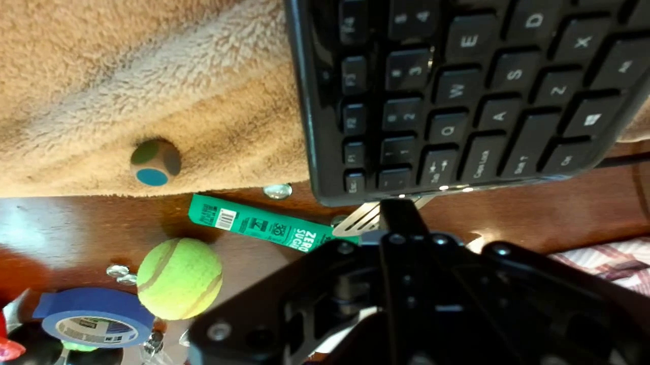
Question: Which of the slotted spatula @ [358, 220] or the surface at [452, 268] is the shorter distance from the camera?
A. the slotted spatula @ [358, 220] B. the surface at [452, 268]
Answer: B. the surface at [452, 268]

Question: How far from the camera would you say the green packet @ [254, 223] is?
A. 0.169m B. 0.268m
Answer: B. 0.268m

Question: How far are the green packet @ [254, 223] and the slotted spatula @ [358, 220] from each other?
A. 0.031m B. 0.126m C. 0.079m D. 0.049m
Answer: C. 0.079m

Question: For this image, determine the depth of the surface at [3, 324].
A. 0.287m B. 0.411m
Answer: B. 0.411m

